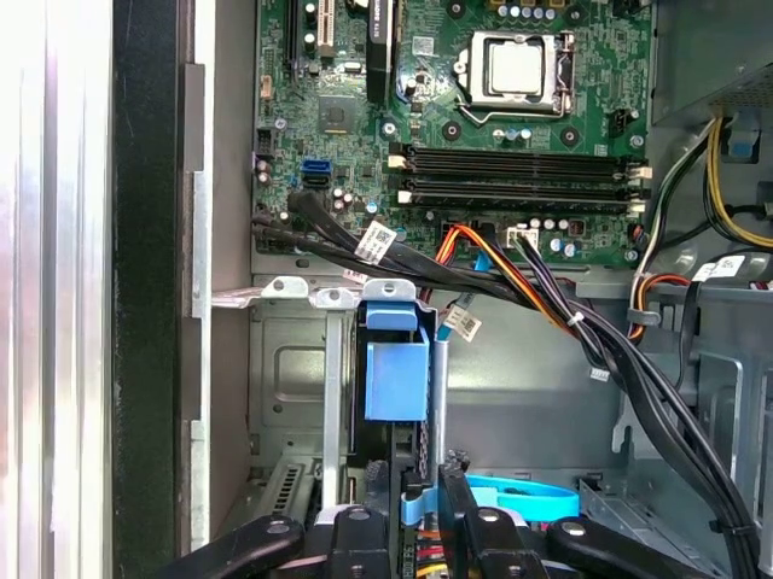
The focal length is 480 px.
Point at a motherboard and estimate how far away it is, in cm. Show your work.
Pixel: (428, 115)
Edges: (256, 130), (645, 134)
Apparent size = √((645 - 256)² + (134 - 130)²) = 389 px
Actual size ≈ 24.4 cm
Depth = focal length · actual size / apparent size = 480 · 24.4 / 389 = 30.1 cm
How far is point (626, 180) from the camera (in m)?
0.29
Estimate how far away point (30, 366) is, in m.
0.31
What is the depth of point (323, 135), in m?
0.29
